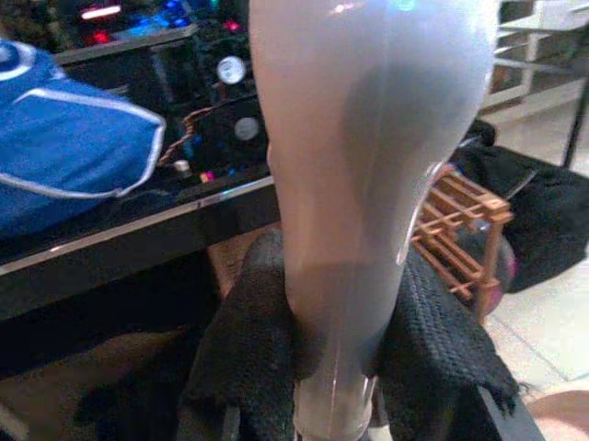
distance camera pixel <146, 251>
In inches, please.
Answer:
That's 17.1 in.
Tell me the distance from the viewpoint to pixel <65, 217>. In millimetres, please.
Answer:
It's 423 mm away.
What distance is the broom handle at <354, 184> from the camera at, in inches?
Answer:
Roughly 2.2 in from the viewpoint.
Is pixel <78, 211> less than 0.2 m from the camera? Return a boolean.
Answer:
false
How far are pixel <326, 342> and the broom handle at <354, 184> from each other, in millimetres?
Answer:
Best guess: 29 mm.
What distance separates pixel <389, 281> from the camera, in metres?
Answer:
The camera is 0.061 m from pixel <389, 281>.
